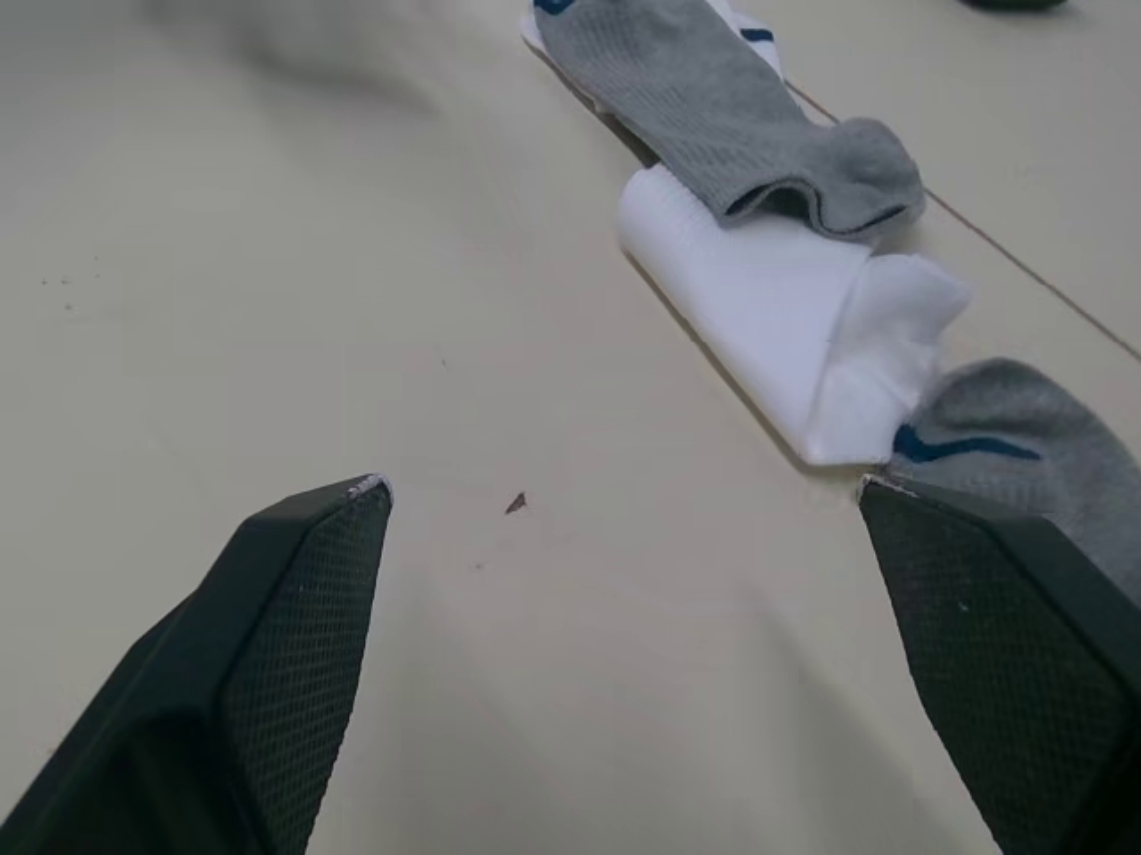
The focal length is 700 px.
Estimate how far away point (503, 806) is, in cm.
11.9
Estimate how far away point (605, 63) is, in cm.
28.0
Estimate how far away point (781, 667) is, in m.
0.150
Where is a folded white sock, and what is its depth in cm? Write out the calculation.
Pixel: (783, 330)
Edges: (620, 243), (926, 389)
Size in pixels = √((926 − 620)² + (389 − 243)²) = 339 px
Actual size ≈ 10.2 cm
Distance from the camera = focal length × actual size ÷ size in pixels = 700 × 10.2 ÷ 339 = 21.1 cm
